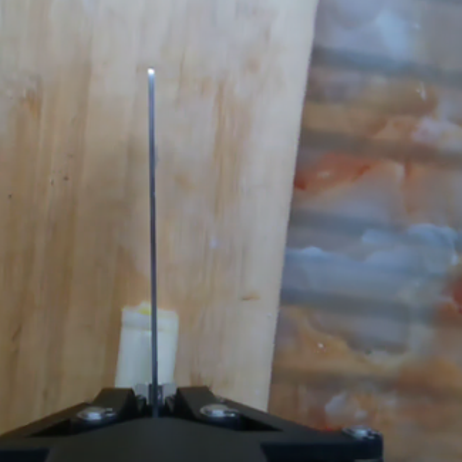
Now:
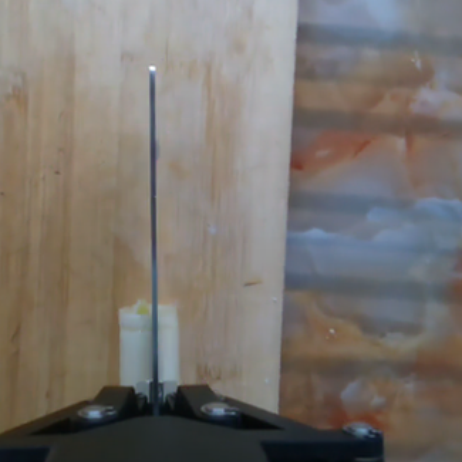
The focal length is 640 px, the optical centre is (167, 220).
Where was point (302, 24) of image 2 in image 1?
[316, 48]
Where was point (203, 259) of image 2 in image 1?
[204, 271]
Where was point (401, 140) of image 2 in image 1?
[400, 166]
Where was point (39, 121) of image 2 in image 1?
[52, 127]
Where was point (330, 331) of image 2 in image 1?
[319, 346]
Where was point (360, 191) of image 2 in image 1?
[358, 213]
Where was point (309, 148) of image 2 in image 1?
[312, 168]
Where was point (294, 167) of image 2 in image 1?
[297, 186]
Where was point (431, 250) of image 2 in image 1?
[421, 274]
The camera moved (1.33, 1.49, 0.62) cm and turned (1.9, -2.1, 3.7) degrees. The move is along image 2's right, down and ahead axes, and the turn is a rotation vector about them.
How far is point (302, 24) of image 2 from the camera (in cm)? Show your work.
Match in image 1: (316, 48)
Lens distortion: small
Corrected for the turn = (316, 48) rotated by (-1.9, 2.1, -3.7) degrees = (329, 59)
Shift in y = 59 − 24 = 35 px
Pixels from centre = 59 − 220 = -161 px
Depth = (focal length × move down − pixels from centre × move ahead) ÷ shift = (640 × 1.49 − (-161) × 0.62) ÷ 35 = (953.6 − (-99.82)) ÷ 35 = 1053.42 ÷ 35 = 30.1 cm
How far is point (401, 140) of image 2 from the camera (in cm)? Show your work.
Match in image 1: (400, 166)
Lens distortion: small
Corrected for the turn = (400, 166) rotated by (-1.9, 2.1, -3.7) degrees = (423, 171)
Shift in y = 171 − 140 = 31 px
Pixels from centre = 171 − 220 = -49 px
Depth = (focal length × move down − pixels from centre × move ahead) ÷ shift = (640 × 1.49 − (-49) × 0.62) ÷ 31 = (953.6 − (-30.38)) ÷ 31 = 983.98 ÷ 31 = 31.7 cm
